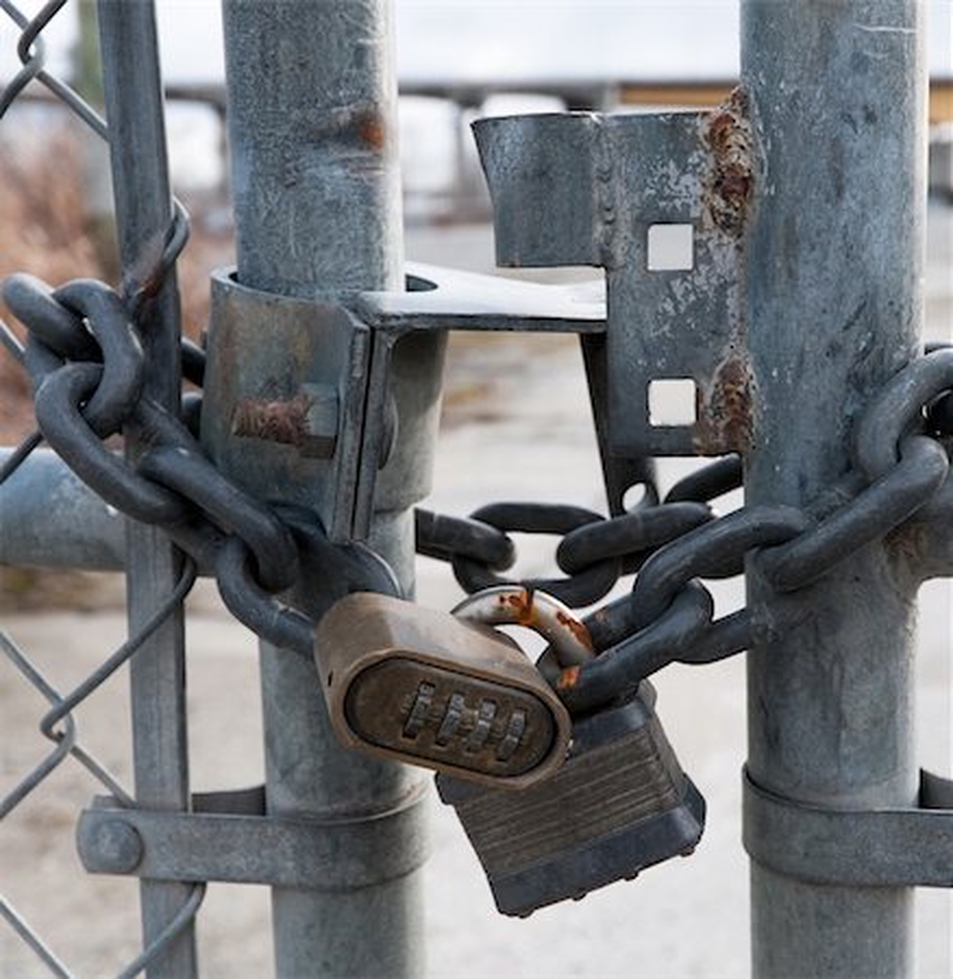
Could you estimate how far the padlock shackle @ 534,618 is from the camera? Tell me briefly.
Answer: Roughly 54.0 cm.
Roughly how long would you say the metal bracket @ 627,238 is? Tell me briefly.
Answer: Approximately 8.3 cm.
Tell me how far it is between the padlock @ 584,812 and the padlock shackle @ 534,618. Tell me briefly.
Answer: Estimated: 4.7 cm.
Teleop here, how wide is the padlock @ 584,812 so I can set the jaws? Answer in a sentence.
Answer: I'd put it at 5.2 cm.
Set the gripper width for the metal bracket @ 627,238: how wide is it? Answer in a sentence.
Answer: I'd say 5.8 cm.
